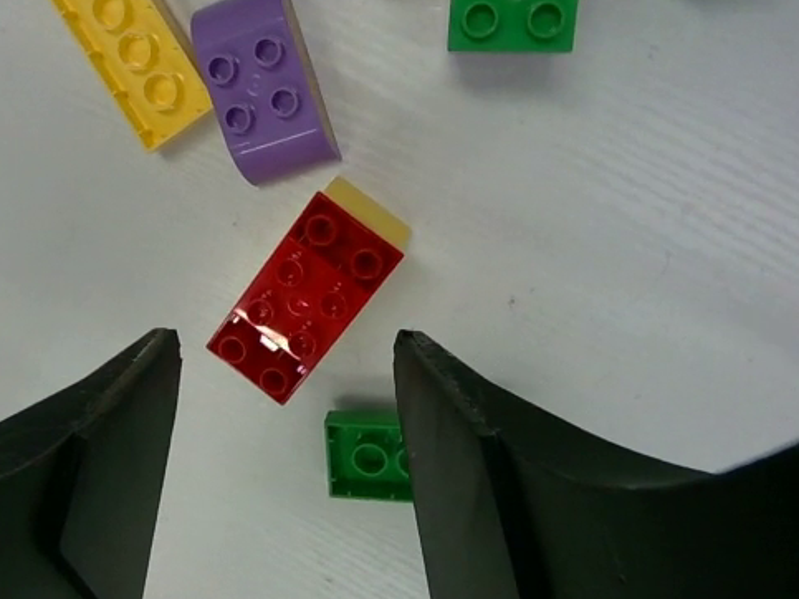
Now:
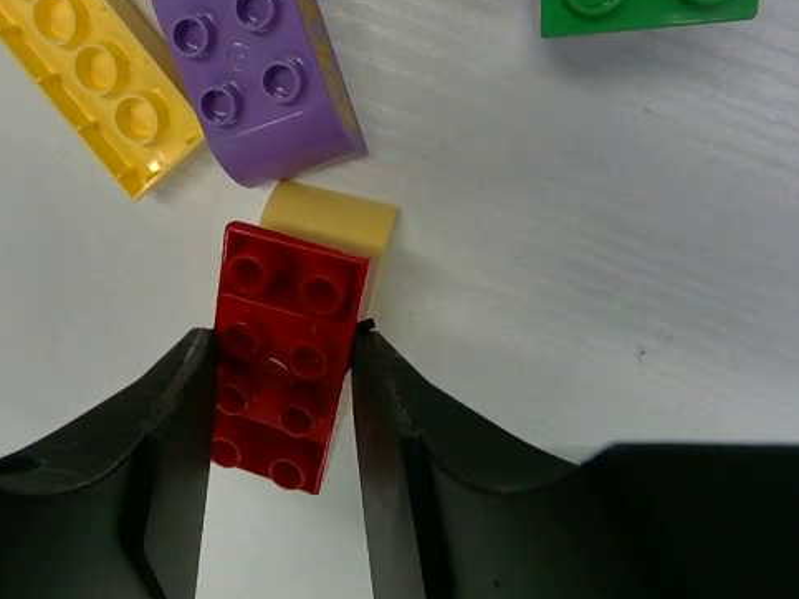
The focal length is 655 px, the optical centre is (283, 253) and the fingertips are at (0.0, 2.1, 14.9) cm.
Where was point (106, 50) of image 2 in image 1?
[144, 38]
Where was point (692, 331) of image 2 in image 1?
[546, 286]
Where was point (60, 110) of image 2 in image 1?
[102, 77]
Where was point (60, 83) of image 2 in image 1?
[102, 59]
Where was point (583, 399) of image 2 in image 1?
[471, 338]
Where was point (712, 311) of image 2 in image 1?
[559, 272]
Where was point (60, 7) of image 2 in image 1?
[113, 2]
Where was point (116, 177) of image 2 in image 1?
[137, 133]
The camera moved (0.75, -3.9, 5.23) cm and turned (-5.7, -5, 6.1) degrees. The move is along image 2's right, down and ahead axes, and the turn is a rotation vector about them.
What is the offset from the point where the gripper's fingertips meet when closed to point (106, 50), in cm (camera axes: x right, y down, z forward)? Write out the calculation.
Match in image 1: (144, 38)
Lens distortion: small
With the camera's turn undone = (144, 38) rotated by (5.7, 5, -6.1) degrees = (173, -19)
Shift in y = -19 - 50 = -69 px
Pixels from centre = -19 - 253 = -272 px
Depth = (focal length * move down - pixels from centre * move ahead) / shift = (655 * (-3.9) - (-272) * 5.23) / (-69) = (-2554.5 - (-1422.56)) / (-69) = -1131.94 / (-69) = 16.4 cm
Right of the camera = (x - centre x) * depth / focal length = (106 - 283) * 16.4 / 655 = -4.4 cm
Down from the camera = (y - centre y) * depth / focal length = (50 - 253) * 16.4 / 655 = -5.1 cm
Offset = (right, down, depth) - fingertips = (-4.4, -5.1, 16.4) - (0.0, 2.1, 14.9) = (-4.4, -7.2, 1.5) cm
Is that point where the fingertips would close? no
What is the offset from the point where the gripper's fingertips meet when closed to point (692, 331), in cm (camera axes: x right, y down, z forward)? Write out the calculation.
Match in image 1: (546, 286)
Lens distortion: small
With the camera's turn undone = (546, 286) rotated by (5.7, 5, -6.1) degrees = (614, 188)
Shift in y = 188 - 331 = -143 px
Pixels from centre = 188 - 253 = -65 px
Depth = (focal length * move down - pixels from centre * move ahead) / shift = (655 * (-3.9) - (-65) * 5.23) / (-143) = (-2554.5 - (-339.95)) / (-143) = -2214.55 / (-143) = 15.5 cm
Right of the camera = (x - centre x) * depth / focal length = (692 - 283) * 15.5 / 655 = 9.7 cm
Down from the camera = (y - centre y) * depth / focal length = (331 - 253) * 15.5 / 655 = 1.8 cm
Offset = (right, down, depth) - fingertips = (9.7, 1.8, 15.5) - (0.0, 2.1, 14.9) = (9.7, -0.3, 0.6) cm
Is that point where the fingertips would close? no
